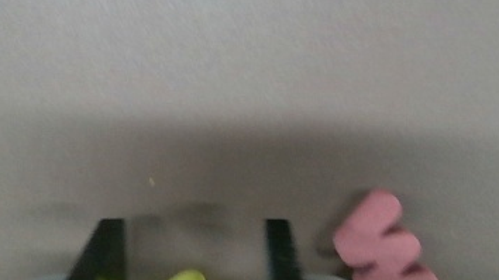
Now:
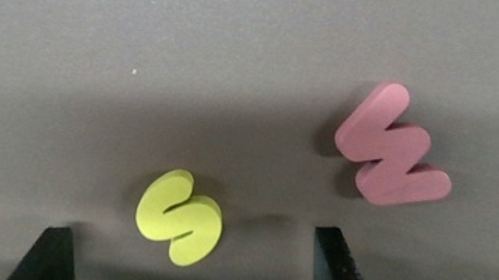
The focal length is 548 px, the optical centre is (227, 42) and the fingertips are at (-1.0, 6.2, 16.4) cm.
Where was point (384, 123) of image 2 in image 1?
[378, 230]
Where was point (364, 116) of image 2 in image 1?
[360, 224]
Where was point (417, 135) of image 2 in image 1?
[409, 242]
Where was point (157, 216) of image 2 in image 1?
out of view
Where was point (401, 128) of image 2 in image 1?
[393, 235]
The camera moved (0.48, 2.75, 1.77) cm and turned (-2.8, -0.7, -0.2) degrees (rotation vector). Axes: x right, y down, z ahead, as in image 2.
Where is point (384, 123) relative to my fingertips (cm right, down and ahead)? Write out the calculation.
In image 1: (378, 230)
Lens distortion: small
Without the rotation = (378, 230) rotated by (2.8, 0.7, 0.2) degrees = (382, 202)
Disparity in y = 202 - 123 = 79 px
Pixels from centre = 202 - 42 = 160 px
Depth = (focal length * move down - pixels from centre * move ahead) / disparity = (548 * 2.75 - 160 * 1.77) / 79 = (1507 - 283.2) / 79 = 1223.8 / 79 = 15.5 cm
Right of the camera = (x - centre x) * depth / focal length = (384 - 227) * 15.5 / 548 = 4.4 cm
Down from the camera = (y - centre y) * depth / focal length = (123 - 42) * 15.5 / 548 = 2.3 cm
From the fingertips = (right, down, depth) - fingertips = (4.4, 2.3, 15.5) - (-1.0, 6.2, 16.4) = (5.4, -3.9, -0.9) cm
Is that point where the fingertips would close? no
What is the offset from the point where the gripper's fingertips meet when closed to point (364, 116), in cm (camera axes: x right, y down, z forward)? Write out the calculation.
In image 1: (360, 224)
Lens distortion: small
Without the rotation = (360, 224) rotated by (2.8, 0.7, 0.2) degrees = (364, 196)
Disparity in y = 196 - 116 = 80 px
Pixels from centre = 196 - 42 = 154 px
Depth = (focal length * move down - pixels from centre * move ahead) / disparity = (548 * 2.75 - 154 * 1.77) / 80 = (1507 - 272.58) / 80 = 1234.42 / 80 = 15.4 cm
Right of the camera = (x - centre x) * depth / focal length = (364 - 227) * 15.4 / 548 = 3.9 cm
Down from the camera = (y - centre y) * depth / focal length = (116 - 42) * 15.4 / 548 = 2.1 cm
From the fingertips = (right, down, depth) - fingertips = (3.9, 2.1, 15.4) - (-1.0, 6.2, 16.4) = (4.9, -4.1, -1.0) cm
Is that point where the fingertips would close? no
